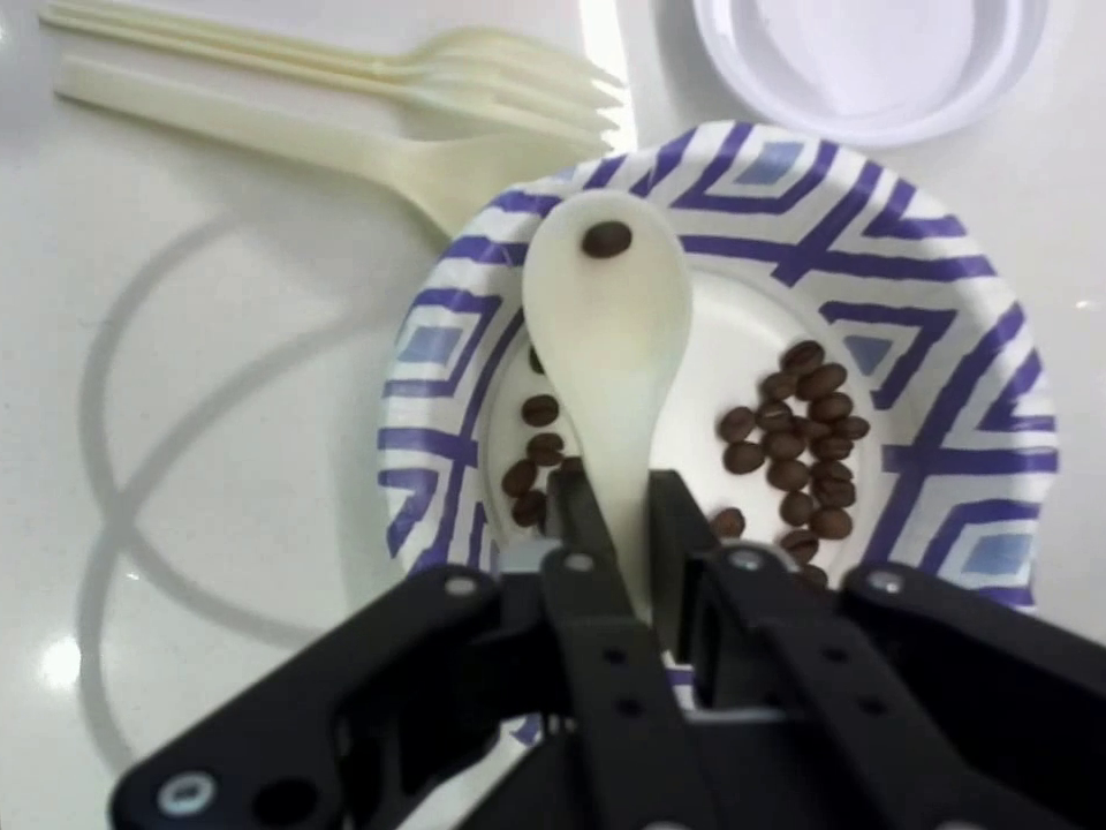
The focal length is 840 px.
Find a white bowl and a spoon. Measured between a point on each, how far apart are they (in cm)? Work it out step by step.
White bowl: at (875, 73), depth ≈ 22.4 cm
Spoon: at (608, 297), depth ≈ 16.8 cm
Difference across the image ≈ 10.5 cm
Depth difference = 22.4 − 16.8 = 5.6 cm
Distance = √(difference across the image² + depth difference²) = √(10.5² + 5.6²) = 11.9 cm
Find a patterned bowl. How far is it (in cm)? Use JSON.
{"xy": [834, 261], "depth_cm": 20.2}
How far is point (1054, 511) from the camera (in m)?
0.223
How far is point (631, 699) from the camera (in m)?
0.090
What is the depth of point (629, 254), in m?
0.170
